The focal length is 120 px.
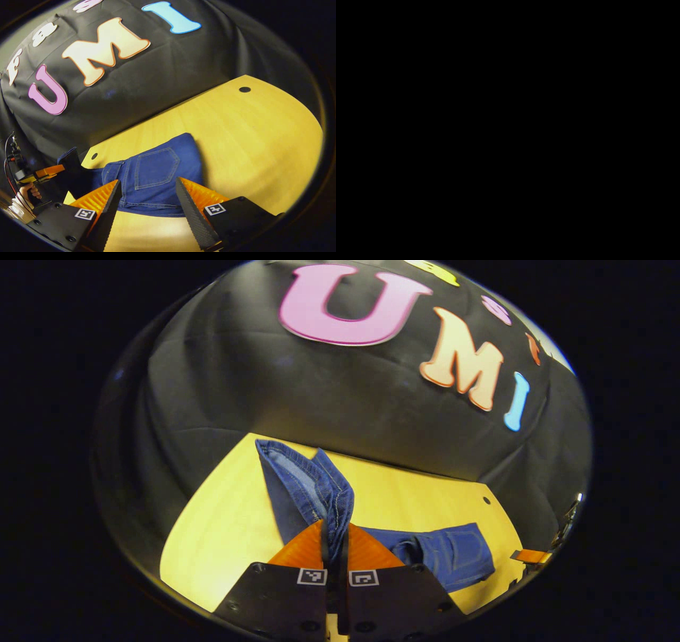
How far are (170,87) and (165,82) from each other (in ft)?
0.136

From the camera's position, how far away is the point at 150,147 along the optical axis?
0.439 m

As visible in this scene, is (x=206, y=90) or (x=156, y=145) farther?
(x=206, y=90)

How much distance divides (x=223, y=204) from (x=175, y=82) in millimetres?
527

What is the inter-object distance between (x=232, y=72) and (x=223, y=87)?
0.413 ft

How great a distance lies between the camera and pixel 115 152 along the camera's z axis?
516 mm

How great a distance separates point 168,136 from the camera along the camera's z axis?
44.6 centimetres

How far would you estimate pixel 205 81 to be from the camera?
0.522m

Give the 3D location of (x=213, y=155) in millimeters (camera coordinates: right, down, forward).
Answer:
(122, 85, 292)

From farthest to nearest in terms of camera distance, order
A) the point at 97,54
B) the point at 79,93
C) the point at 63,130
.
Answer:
the point at 63,130
the point at 79,93
the point at 97,54

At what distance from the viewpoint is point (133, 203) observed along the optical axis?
230mm

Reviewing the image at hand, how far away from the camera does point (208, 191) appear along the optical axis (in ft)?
0.351

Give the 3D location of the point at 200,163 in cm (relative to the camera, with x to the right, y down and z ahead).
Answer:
(7.9, 9.8, 26.2)

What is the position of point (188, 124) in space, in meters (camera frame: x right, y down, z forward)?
(0.077, -0.007, 0.451)

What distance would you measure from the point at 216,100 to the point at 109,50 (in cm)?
52.1

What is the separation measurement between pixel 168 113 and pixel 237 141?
0.369 meters

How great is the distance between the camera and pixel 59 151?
622 millimetres

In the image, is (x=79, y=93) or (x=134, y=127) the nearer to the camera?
(x=79, y=93)

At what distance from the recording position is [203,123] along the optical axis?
417 millimetres

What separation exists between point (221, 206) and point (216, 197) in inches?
0.93

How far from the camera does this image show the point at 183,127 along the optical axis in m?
0.448

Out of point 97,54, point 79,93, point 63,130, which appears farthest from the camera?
point 63,130

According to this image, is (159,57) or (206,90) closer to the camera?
(159,57)
